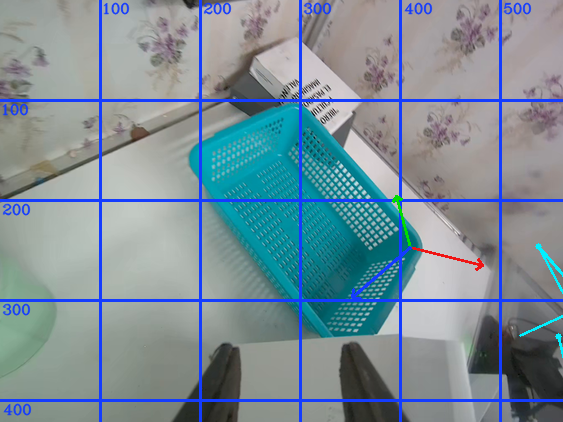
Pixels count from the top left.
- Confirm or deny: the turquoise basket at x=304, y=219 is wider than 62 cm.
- No.
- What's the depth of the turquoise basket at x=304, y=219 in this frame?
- About 55.0 cm.
